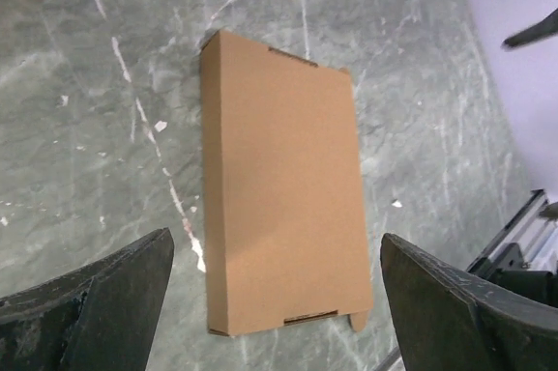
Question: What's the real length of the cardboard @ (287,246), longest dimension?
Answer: roughly 0.198 meters

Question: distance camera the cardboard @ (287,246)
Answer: roughly 0.260 meters

